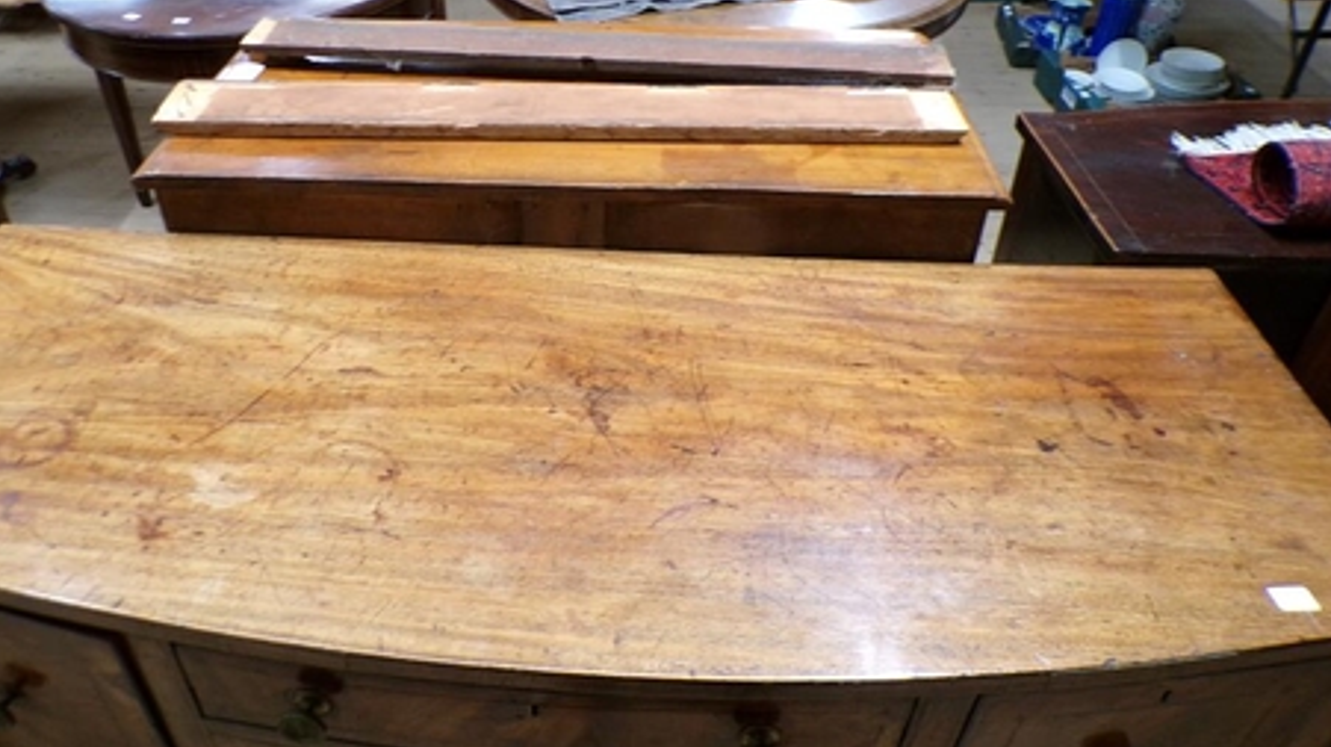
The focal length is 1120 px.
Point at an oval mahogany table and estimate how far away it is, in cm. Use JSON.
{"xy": [839, 13], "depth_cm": 204.2}
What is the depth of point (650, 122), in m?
1.574
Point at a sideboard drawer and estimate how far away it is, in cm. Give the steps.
Position in the image: (553, 721)
Edges: (199, 698), (901, 739)
Apparent span = √((901 - 199)² + (739 - 698)²) = 703 px
Real span ≈ 76.1 cm
Distance = focal length · real span / apparent span = 1120 · 76.1 / 703 = 121.2 cm
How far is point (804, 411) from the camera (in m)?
1.297
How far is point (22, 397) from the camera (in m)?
1.303
